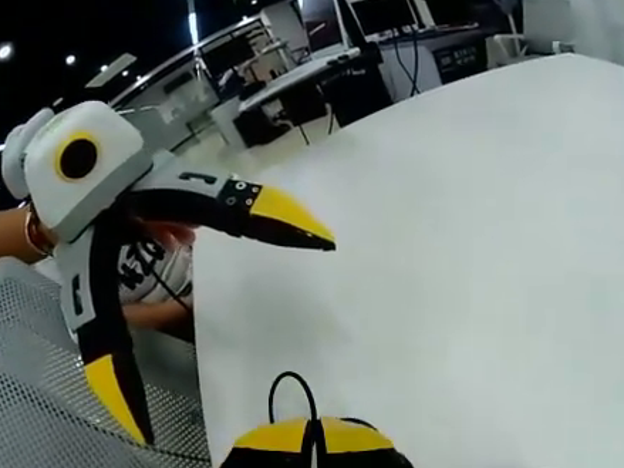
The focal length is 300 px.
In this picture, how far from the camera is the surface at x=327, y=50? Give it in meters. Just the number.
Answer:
0.601
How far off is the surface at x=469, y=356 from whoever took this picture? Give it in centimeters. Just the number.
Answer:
13.5
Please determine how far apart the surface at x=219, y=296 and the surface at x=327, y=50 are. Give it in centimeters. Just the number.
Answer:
59.8
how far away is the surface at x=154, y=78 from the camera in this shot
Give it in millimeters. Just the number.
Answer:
4176
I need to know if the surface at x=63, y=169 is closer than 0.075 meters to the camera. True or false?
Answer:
False.
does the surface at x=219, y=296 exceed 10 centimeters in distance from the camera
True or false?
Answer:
True.
